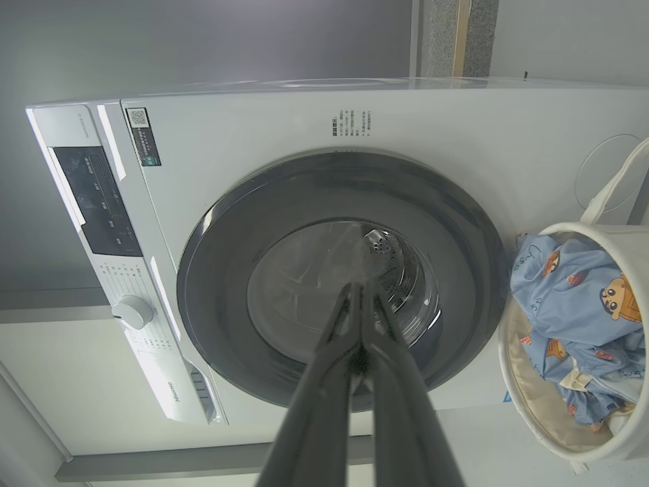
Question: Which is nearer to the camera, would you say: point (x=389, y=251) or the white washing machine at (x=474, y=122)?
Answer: Should be the white washing machine at (x=474, y=122).

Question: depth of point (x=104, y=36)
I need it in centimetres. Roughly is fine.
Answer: Approximately 121 cm.

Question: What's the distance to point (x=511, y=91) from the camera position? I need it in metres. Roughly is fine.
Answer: Approximately 0.37 m.

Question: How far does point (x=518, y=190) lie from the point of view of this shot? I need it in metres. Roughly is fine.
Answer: It's roughly 0.43 m from the lens.

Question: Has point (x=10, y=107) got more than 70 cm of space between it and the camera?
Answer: Yes

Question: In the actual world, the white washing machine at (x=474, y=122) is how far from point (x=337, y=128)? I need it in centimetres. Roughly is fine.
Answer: 17 cm

